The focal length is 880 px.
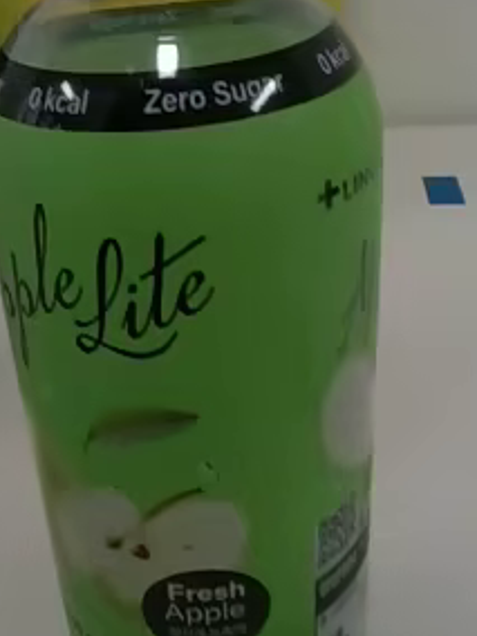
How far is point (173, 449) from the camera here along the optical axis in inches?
5.11

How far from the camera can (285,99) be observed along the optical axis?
0.362ft

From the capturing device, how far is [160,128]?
10.7cm

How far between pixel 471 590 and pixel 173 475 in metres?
0.150

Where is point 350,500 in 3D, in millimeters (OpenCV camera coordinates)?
(19, 31, 152)

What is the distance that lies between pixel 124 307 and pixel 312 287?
2.6cm

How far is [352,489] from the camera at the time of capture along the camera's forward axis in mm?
151

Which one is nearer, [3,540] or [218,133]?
[218,133]

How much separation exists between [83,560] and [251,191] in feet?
0.248

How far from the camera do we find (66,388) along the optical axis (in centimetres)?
12.9

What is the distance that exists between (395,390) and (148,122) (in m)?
0.240

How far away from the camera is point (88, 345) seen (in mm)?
123

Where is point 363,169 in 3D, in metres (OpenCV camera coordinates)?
(0.017, -0.021, 0.122)

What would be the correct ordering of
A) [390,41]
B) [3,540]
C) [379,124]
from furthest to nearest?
[390,41], [3,540], [379,124]

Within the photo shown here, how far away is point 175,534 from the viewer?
13.9 centimetres

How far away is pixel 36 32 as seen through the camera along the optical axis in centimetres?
11.5

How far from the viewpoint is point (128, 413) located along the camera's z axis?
12.7 cm

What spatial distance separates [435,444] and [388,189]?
0.693 feet

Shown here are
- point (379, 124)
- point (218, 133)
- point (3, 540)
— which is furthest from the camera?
point (3, 540)

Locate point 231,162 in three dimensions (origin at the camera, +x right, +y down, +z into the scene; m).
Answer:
(-0.001, -0.019, 0.109)

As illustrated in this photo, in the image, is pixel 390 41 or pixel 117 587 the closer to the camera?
pixel 117 587

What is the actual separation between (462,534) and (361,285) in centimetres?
16.2

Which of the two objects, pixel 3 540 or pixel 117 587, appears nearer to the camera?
pixel 117 587
